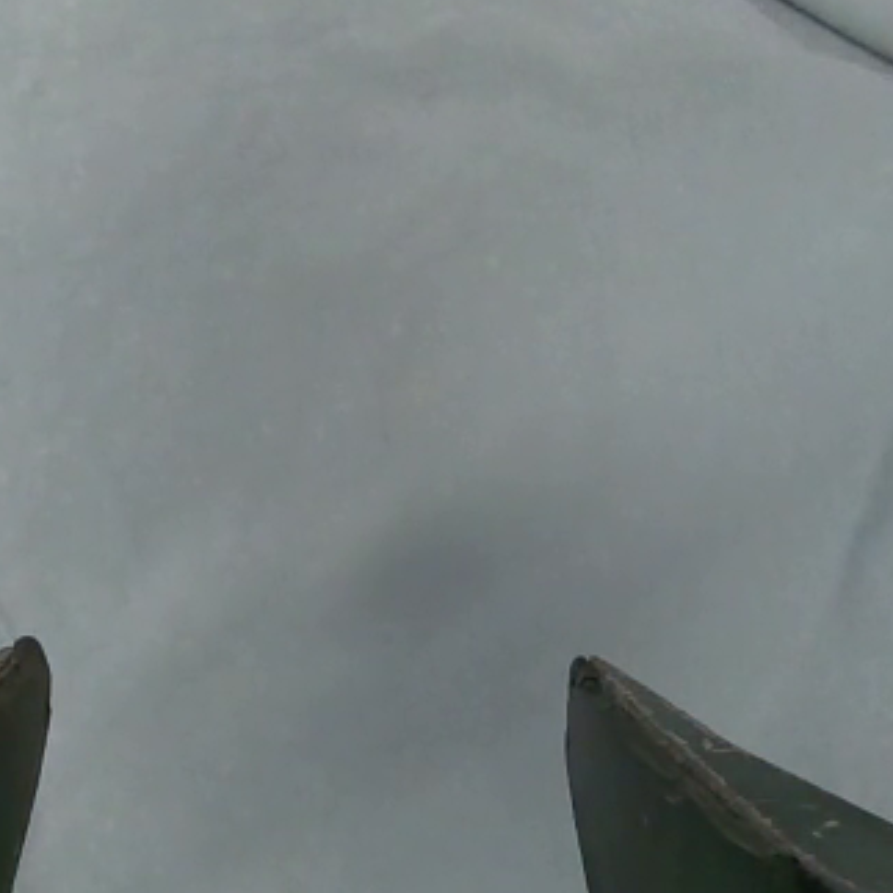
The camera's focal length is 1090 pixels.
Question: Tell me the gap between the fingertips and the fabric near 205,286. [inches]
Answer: About 6.7 inches.

